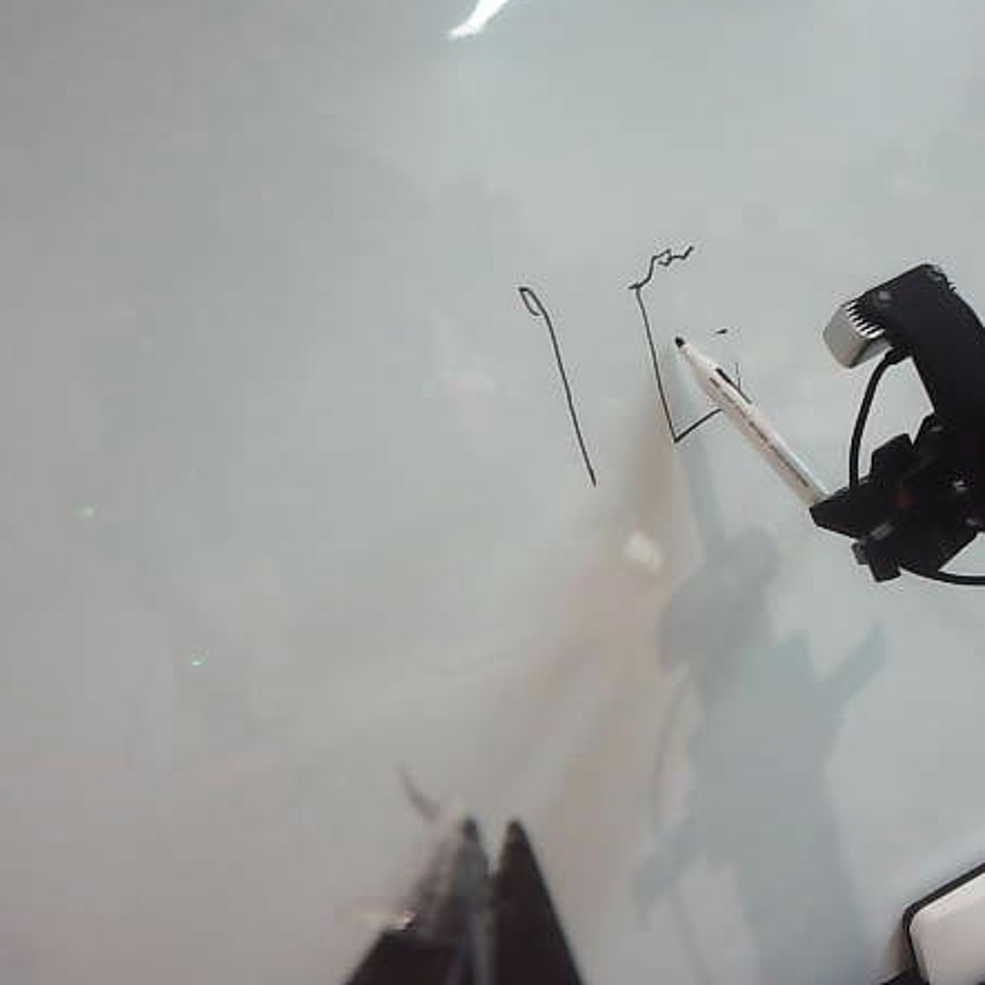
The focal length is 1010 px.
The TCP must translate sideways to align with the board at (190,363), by 18.3cm left.
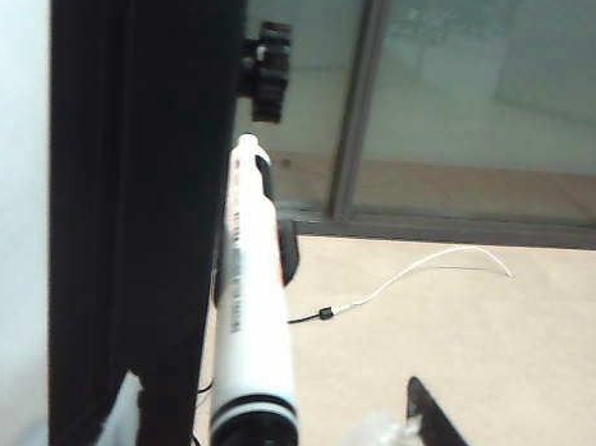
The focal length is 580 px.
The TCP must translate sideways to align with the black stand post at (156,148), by 2.6cm left.
